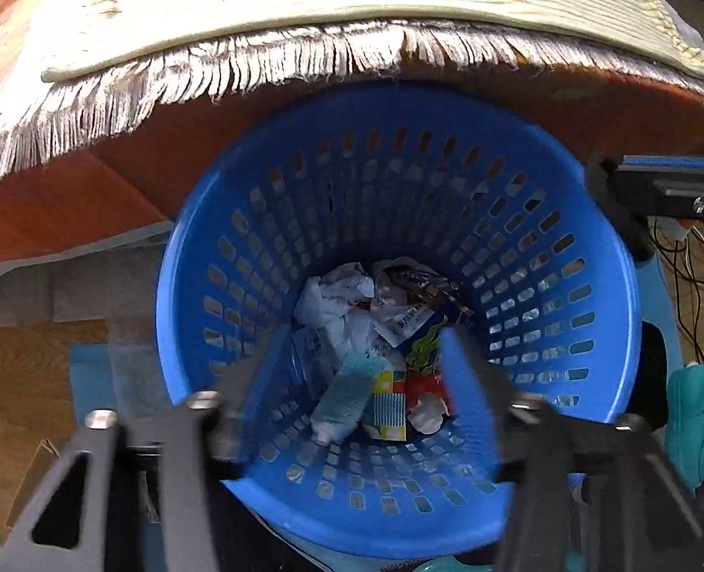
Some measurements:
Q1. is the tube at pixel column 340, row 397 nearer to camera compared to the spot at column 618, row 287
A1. no

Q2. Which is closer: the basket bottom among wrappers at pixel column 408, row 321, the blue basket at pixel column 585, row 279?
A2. blue basket

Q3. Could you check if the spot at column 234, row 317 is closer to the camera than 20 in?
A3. yes

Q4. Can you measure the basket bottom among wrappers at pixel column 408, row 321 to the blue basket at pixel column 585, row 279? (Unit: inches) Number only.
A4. 7

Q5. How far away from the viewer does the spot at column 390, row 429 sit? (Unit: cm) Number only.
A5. 30

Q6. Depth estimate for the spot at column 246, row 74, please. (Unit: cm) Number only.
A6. 12

